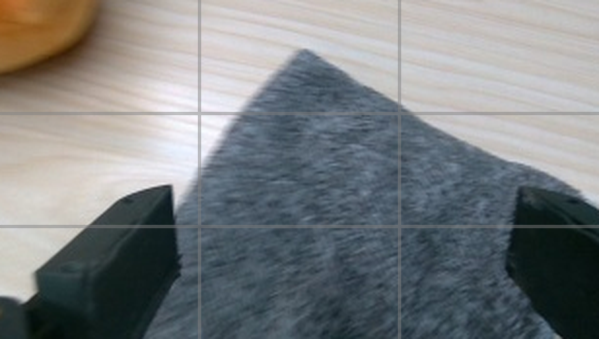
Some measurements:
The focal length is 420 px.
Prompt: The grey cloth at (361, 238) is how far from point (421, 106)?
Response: 87 millimetres

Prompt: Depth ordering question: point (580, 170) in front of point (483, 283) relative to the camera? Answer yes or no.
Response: no

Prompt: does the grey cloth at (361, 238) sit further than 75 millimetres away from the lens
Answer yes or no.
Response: yes

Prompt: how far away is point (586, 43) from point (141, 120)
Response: 234 millimetres

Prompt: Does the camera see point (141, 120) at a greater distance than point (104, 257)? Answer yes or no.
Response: yes

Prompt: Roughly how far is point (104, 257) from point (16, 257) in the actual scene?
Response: 135 millimetres

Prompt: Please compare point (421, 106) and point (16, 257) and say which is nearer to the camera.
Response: point (16, 257)

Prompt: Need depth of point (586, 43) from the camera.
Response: 224 millimetres

